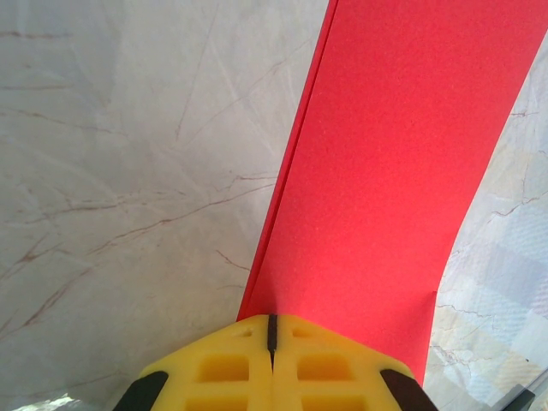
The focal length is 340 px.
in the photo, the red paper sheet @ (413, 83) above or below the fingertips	above
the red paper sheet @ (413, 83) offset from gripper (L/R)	right by 1.5 in
